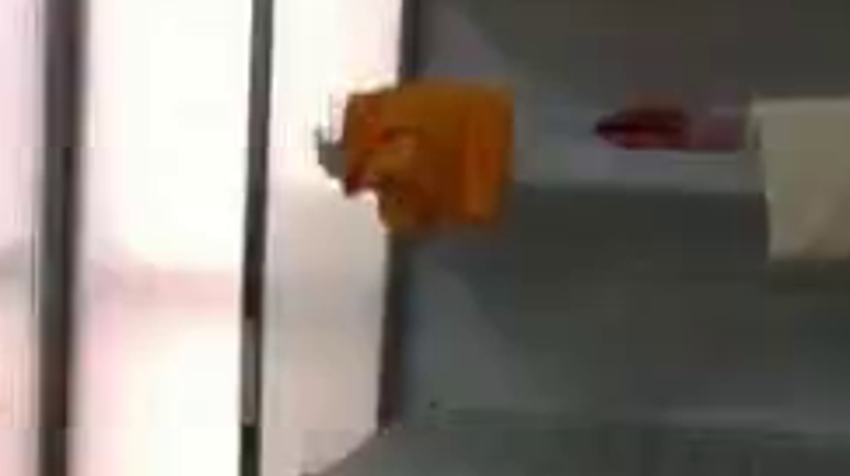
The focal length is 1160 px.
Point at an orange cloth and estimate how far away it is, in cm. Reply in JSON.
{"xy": [431, 127], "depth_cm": 119.3}
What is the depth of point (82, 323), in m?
1.982
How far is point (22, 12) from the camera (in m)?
1.985
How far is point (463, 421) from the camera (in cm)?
152.5
